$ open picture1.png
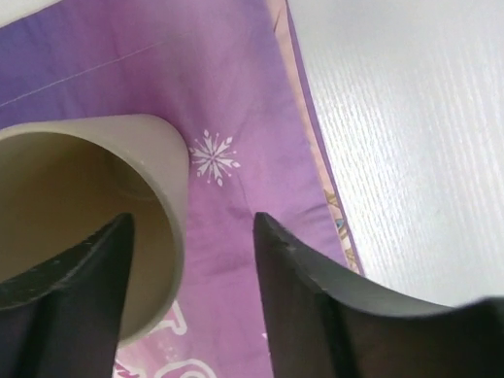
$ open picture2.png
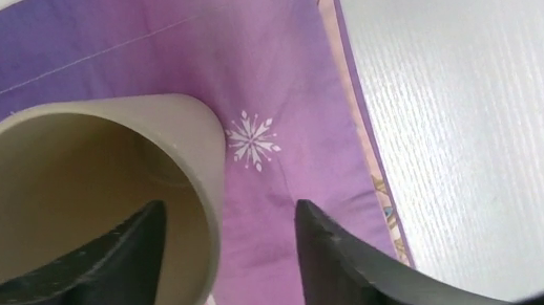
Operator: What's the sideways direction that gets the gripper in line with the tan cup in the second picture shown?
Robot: left
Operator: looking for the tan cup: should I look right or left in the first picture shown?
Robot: left
